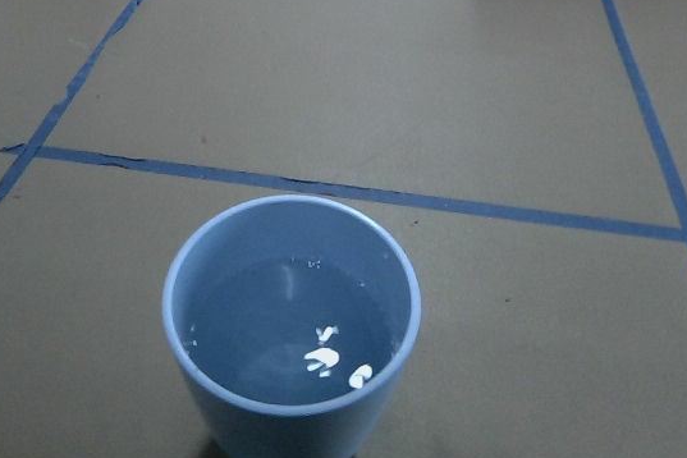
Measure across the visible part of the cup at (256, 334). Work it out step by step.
True size ~ 7.2 cm
Endpoints: (166, 334), (416, 334)
Apparent size = 416 - 166 = 250 px
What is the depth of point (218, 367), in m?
0.220
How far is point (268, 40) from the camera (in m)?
0.461
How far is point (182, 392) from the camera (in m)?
0.263
